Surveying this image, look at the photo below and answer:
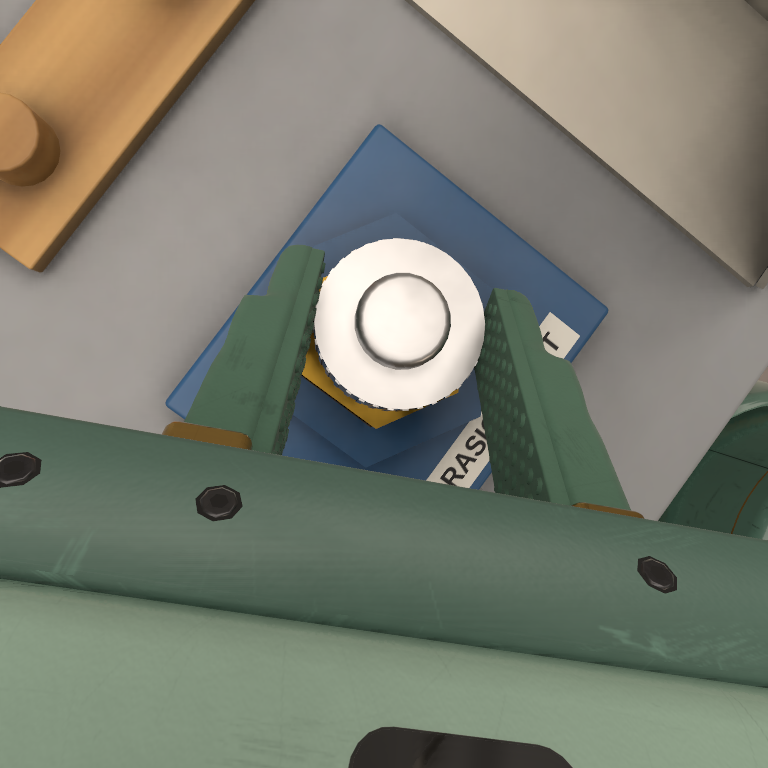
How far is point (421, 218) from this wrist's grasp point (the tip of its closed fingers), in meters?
0.05

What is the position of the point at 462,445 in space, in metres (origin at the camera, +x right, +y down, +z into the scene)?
(0.027, 0.021, 0.195)

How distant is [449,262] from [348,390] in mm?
42

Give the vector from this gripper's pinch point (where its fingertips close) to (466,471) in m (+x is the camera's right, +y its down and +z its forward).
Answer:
(0.024, 0.053, 0.045)

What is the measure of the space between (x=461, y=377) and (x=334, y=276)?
41 millimetres

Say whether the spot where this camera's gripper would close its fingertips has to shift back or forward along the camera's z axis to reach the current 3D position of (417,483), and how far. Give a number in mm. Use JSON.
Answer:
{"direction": "back", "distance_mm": 83}

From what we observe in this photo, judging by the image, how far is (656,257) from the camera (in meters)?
0.21

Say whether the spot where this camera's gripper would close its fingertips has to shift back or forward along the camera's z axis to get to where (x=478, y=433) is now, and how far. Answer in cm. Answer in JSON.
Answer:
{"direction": "forward", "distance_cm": 4.5}

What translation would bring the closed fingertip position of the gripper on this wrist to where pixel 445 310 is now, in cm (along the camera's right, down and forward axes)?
(1.0, 0.4, -1.3)

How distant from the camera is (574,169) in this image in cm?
20.9

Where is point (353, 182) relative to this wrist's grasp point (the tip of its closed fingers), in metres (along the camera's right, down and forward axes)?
(-0.015, -0.046, 0.038)

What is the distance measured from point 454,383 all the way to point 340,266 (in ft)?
0.14

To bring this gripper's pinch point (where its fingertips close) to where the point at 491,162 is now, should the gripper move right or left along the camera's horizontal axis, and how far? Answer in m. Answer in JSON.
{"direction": "right", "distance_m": 0.035}

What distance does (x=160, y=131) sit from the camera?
0.19 meters

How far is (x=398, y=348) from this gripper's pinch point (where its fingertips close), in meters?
0.02

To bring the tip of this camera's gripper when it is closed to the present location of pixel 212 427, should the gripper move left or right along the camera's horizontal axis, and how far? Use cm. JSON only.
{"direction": "left", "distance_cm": 3.0}

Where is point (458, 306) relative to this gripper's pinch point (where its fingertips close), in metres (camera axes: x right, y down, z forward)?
(0.014, 0.002, -0.006)

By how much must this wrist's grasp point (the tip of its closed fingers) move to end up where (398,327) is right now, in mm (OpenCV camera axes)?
(-1, 9, -14)

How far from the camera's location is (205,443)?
6.6 centimetres

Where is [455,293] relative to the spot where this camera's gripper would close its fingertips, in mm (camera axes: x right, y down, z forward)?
(14, -1, -6)
